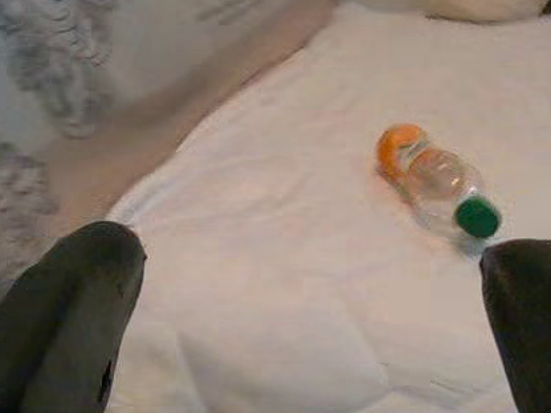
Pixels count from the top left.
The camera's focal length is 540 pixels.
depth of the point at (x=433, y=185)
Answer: The depth is 48.8 centimetres.
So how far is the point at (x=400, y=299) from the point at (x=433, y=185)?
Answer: Close to 12.7 centimetres.
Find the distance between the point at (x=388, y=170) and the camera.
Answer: Approximately 54.9 centimetres.
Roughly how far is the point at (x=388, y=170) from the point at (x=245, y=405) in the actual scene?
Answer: Just about 28.3 centimetres.
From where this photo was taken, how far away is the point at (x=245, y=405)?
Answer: 37.3 centimetres, roughly.
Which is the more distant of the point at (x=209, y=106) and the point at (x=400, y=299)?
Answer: The farther one is the point at (x=209, y=106).
